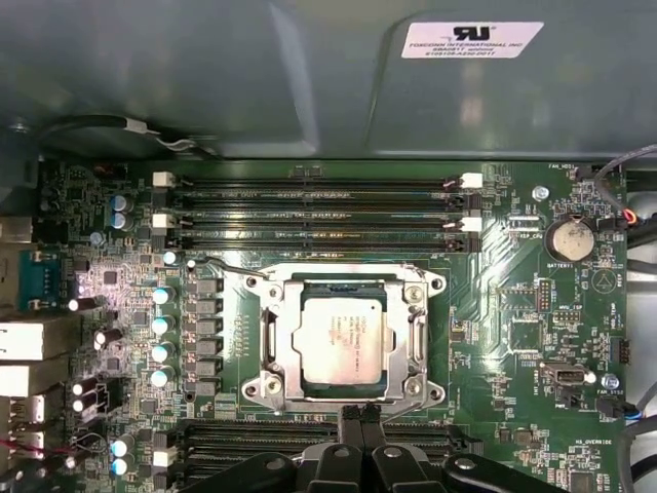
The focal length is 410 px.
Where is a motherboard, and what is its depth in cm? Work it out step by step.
Location: (249, 297)
Edge pixels: (82, 326), (624, 326)
Size in pixels = 624 − 82 = 542 px
Actual size ≈ 27.8 cm
Depth = focal length × actual size / size in pixels = 410 × 27.8 / 542 = 21.0 cm
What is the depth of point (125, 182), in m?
0.212
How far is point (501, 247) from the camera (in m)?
0.205
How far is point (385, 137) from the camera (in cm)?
17.7
